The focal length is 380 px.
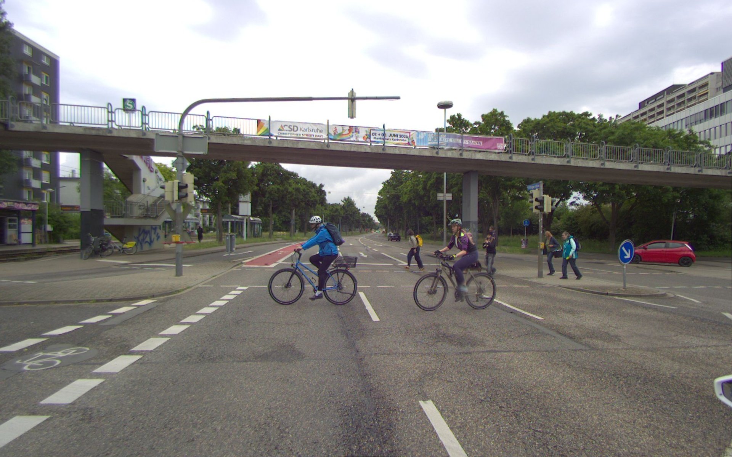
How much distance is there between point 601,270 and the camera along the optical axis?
15508 millimetres

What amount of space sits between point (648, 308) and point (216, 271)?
11.7 metres

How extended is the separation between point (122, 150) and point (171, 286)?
1434cm

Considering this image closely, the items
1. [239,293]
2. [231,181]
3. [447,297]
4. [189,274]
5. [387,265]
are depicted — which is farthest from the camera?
[231,181]

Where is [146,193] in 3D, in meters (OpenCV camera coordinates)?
(-14.62, -2.39, 24.68)

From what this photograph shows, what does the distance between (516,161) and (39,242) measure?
36.1m

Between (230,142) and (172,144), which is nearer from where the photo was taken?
(172,144)

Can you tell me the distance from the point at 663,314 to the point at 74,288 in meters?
12.2

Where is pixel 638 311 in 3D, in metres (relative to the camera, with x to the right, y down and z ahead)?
(5.28, 1.51, 7.35)

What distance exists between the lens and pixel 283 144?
18.4 meters

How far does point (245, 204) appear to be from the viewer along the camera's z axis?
135ft

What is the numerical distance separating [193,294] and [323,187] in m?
61.6

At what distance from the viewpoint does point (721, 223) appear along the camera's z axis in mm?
35025

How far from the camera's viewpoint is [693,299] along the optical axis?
354 inches

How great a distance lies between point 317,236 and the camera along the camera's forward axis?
7.87 m

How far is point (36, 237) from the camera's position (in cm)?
3184

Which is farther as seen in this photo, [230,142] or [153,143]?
[230,142]

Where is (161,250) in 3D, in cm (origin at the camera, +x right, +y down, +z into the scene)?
(-1206, 105, 2180)

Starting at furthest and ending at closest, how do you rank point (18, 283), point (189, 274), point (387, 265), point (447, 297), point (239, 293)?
point (387, 265), point (189, 274), point (18, 283), point (239, 293), point (447, 297)

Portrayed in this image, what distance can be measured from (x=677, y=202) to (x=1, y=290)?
3987cm

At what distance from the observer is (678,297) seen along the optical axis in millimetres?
9247

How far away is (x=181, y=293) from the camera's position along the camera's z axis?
8.17 m

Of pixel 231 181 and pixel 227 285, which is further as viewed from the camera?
pixel 231 181
